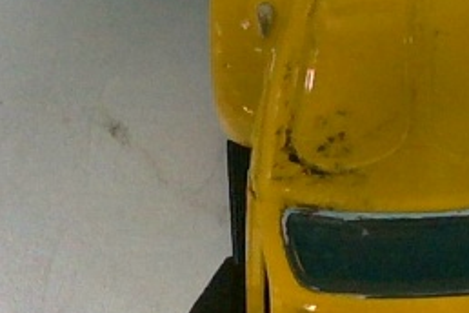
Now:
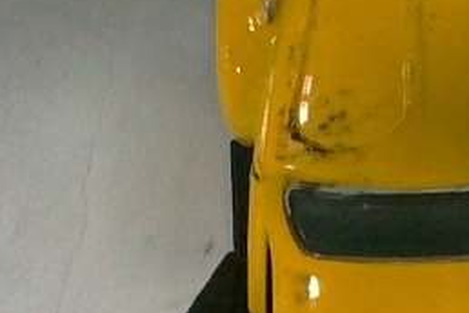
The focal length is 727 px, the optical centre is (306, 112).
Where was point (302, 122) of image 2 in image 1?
moved
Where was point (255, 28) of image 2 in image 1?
moved
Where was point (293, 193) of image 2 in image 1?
moved
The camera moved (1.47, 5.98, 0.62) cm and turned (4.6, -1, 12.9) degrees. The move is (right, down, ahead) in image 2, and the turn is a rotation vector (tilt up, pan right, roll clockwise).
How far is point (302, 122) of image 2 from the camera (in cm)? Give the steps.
Match in image 1: it moved, so can't triangulate
Depth ≈ 7.9 cm
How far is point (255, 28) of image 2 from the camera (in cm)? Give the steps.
Match in image 1: it moved, so can't triangulate
Depth ≈ 8.4 cm
